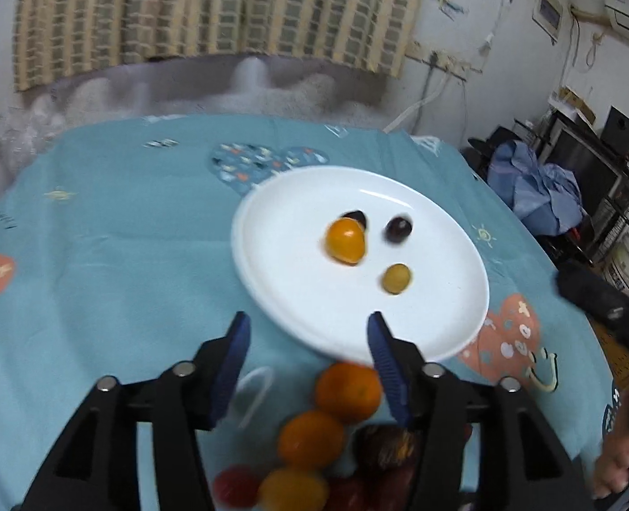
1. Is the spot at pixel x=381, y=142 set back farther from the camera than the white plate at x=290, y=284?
Yep
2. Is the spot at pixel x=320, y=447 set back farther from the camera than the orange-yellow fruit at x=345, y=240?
Nope
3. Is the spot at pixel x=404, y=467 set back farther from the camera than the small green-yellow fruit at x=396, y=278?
Nope
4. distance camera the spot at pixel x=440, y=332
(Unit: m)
~0.218 meters
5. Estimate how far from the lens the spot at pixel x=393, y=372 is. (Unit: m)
~0.085 meters
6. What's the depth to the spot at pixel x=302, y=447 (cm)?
~12.4 centimeters
